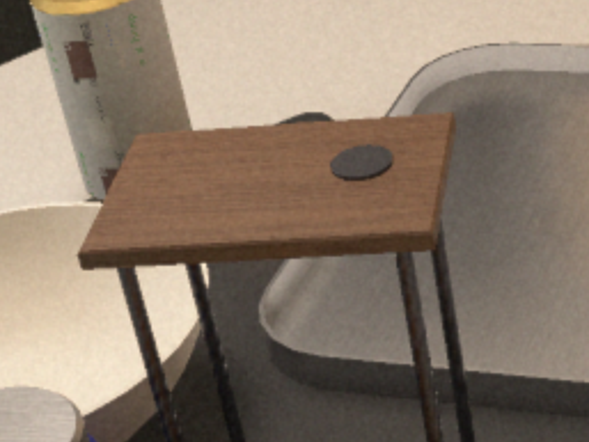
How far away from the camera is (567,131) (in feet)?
2.929

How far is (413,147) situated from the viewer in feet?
1.924

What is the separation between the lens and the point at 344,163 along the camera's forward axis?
58.1 cm

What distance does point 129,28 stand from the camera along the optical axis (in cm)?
86.0

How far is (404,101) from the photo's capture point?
930 mm

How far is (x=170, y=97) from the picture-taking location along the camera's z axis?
0.892m
